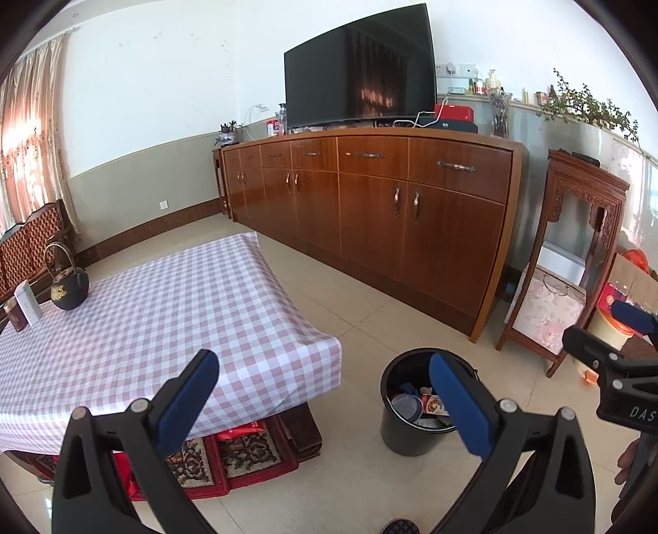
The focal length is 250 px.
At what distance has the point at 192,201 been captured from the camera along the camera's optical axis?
8.212 ft

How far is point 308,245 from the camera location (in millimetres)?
1563

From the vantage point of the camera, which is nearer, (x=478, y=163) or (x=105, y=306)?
(x=105, y=306)

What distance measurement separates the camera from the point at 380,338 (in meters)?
0.963

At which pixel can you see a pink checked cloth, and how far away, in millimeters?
(164, 311), 427 millimeters

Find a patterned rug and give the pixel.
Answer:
[230, 456]

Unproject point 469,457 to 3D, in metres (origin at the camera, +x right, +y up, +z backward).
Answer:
(0.424, -0.510, -0.494)

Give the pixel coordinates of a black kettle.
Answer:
[69, 288]

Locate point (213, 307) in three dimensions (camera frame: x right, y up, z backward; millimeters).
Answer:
(-199, -50, -431)

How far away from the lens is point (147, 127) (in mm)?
1799

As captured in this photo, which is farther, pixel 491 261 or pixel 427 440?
pixel 491 261

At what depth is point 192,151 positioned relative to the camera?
224.5cm

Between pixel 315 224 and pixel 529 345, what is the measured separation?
4.065ft

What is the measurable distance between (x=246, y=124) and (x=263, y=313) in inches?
105.34

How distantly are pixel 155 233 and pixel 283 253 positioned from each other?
177.0 cm

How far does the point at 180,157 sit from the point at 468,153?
269.9 centimetres

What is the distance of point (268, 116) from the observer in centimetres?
199.2

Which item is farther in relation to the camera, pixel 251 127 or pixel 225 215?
pixel 225 215

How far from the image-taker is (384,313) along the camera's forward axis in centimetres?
108.9

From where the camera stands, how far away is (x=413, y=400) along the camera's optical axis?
52.8 centimetres
